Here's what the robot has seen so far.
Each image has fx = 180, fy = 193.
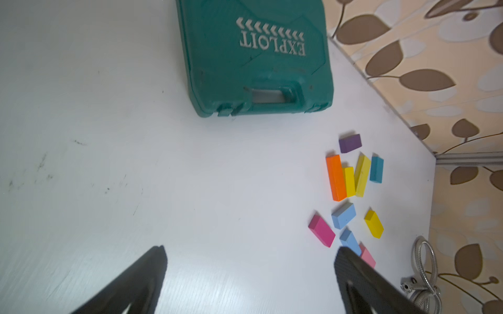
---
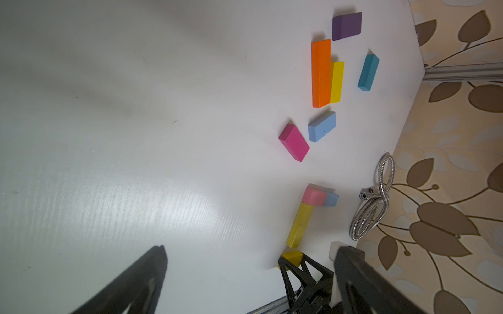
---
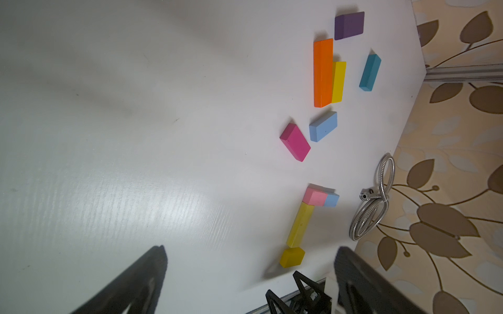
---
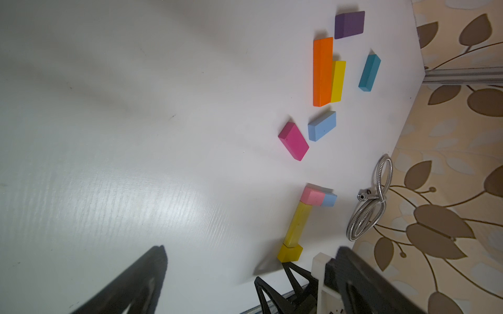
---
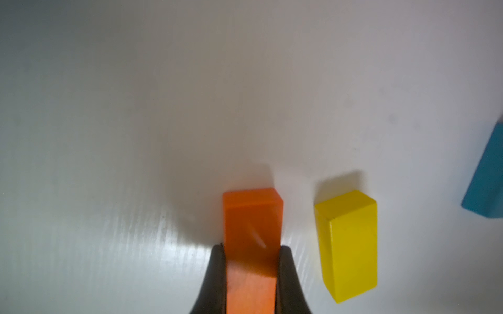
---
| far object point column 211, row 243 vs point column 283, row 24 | Point column 211, row 243 |
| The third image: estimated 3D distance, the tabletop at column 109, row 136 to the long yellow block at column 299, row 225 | 0.327 m |
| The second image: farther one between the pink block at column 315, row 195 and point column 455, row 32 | Point column 455, row 32 |
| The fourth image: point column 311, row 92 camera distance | 0.281 m |
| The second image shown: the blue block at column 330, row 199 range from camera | 0.392 m |
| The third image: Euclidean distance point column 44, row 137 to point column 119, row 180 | 0.056 m |
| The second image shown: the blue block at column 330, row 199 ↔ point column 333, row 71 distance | 0.249 m |
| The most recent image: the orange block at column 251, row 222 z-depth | 0.079 m |
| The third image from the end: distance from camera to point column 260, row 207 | 0.284 m |
